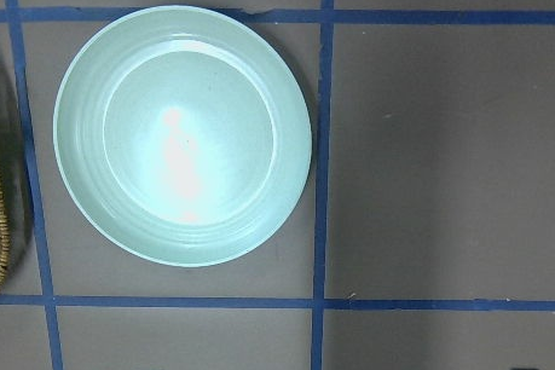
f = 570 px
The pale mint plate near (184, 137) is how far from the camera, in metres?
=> 0.451 metres
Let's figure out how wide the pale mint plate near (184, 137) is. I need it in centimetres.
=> 19.7 centimetres
